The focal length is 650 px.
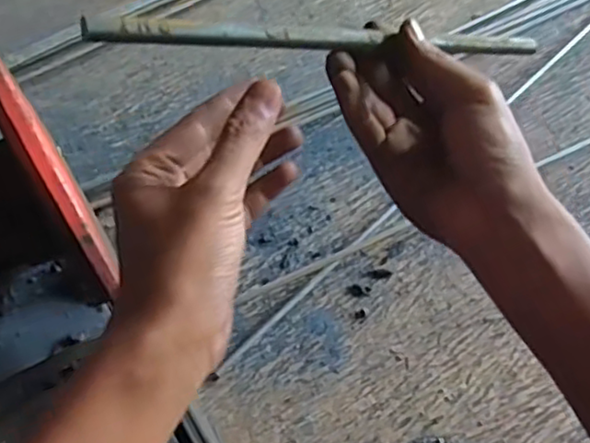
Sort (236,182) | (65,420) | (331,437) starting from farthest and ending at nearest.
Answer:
(331,437)
(236,182)
(65,420)

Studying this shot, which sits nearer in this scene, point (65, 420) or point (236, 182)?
point (65, 420)

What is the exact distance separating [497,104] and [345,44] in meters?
0.086

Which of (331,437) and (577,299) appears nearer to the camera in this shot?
(577,299)

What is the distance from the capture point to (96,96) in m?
1.319

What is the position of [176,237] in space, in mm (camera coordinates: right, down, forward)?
(-49, 7, 263)

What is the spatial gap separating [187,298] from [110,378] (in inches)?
1.64

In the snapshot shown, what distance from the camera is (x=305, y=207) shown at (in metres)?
1.106

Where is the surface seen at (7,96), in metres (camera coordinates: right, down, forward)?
(-0.242, -0.105, 0.542)

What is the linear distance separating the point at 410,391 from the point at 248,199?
2.055 feet

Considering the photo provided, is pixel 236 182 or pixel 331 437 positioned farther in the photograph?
pixel 331 437

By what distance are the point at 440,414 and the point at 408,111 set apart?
1.926ft

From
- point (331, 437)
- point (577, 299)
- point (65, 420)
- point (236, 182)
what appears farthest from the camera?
point (331, 437)

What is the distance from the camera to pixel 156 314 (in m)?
0.256

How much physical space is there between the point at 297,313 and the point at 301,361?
0.079 meters

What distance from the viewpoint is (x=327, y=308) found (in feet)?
3.193

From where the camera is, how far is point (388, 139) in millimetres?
377

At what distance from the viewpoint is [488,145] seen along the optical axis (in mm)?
339

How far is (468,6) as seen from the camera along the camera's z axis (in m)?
1.424

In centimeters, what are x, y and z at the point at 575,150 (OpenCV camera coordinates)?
(48.6, -12.2, 113.6)

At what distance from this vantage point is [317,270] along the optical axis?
101.9 cm

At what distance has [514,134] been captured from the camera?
34.4 cm

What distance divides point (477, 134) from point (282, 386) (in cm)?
63.5
